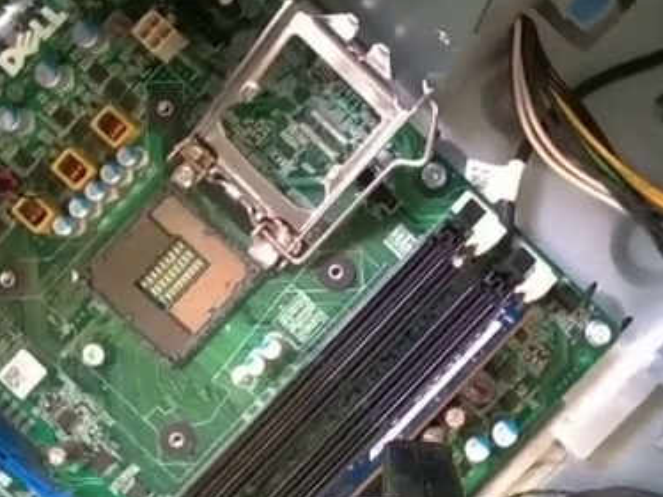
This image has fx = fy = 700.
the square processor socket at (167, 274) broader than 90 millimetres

No.

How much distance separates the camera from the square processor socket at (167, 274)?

From the look of it, the square processor socket at (167, 274) is 224 millimetres from the camera.

